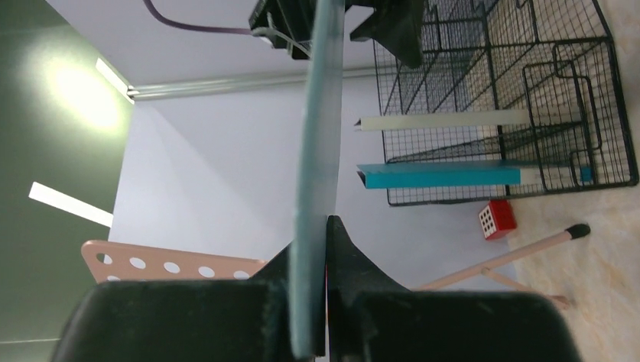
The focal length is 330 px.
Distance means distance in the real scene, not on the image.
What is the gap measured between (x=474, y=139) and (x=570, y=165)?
1.207 ft

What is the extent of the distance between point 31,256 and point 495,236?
64.39 inches

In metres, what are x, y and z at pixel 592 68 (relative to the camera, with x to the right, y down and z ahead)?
(0.361, -0.149, 0.427)

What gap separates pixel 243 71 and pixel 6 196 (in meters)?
1.235

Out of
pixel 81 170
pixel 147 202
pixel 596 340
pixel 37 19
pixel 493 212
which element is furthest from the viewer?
pixel 37 19

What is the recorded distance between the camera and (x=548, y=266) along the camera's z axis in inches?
21.98

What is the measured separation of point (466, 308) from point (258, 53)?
2.968ft

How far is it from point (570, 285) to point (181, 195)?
828 millimetres

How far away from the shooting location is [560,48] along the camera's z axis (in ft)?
1.593

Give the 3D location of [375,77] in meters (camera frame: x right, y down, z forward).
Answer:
(0.153, -0.288, 0.914)

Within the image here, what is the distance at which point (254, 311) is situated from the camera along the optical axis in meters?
0.032

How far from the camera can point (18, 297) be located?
1.257 metres

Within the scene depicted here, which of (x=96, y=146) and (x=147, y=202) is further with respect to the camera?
(x=96, y=146)

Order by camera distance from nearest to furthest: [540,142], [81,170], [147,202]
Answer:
[540,142] → [147,202] → [81,170]

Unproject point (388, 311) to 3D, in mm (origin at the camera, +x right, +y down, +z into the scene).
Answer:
(7, 13, 32)

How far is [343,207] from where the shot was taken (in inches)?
31.26

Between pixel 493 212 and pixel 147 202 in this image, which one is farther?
pixel 147 202

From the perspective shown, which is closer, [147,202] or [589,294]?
[589,294]

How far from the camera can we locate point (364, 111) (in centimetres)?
87.9

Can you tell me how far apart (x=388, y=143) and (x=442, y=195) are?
0.185 metres

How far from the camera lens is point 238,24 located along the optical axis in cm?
76.1

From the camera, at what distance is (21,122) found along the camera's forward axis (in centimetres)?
134.2

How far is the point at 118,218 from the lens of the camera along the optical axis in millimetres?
837
